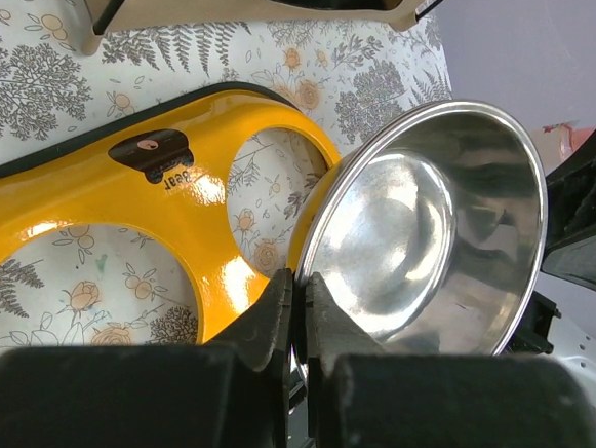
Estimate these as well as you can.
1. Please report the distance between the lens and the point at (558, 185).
Around 0.235 m.
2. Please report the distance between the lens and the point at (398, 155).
Around 0.182 m.
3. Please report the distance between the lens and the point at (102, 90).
Around 0.275 m.
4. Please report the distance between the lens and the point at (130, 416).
Around 0.030 m.
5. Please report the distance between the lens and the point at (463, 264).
Around 0.209 m.
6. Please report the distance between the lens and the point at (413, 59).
Around 0.557 m.
